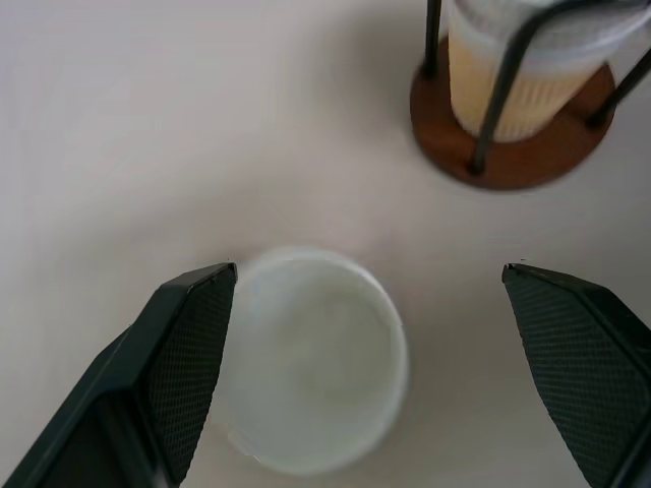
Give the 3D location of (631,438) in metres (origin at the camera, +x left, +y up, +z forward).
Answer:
(-0.048, -0.030, 0.062)

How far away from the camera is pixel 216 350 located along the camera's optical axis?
0.282 feet

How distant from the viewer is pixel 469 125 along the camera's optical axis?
206 mm

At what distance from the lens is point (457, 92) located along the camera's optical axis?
0.194m

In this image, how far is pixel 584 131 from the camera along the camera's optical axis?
0.664ft

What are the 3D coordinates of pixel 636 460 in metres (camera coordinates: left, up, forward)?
(-0.050, -0.034, 0.064)

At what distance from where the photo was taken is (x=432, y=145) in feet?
0.713

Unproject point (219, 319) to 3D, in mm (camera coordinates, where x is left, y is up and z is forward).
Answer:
(24, -16, 89)

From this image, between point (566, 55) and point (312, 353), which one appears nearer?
point (566, 55)

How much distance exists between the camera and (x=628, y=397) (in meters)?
0.062

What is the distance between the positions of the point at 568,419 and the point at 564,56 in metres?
0.124

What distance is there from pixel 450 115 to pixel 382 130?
38 millimetres

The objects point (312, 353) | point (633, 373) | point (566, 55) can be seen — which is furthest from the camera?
point (312, 353)

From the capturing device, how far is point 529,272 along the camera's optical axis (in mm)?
92

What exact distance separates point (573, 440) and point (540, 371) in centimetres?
1.5

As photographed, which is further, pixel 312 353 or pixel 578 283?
pixel 312 353

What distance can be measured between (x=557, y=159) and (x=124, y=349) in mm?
214

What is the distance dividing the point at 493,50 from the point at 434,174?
8.1 cm

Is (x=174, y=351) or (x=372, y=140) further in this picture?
(x=372, y=140)

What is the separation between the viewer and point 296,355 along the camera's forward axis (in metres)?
0.193

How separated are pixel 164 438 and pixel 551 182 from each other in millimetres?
217

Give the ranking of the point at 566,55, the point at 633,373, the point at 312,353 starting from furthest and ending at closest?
the point at 312,353, the point at 566,55, the point at 633,373

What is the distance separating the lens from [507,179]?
20.6 centimetres
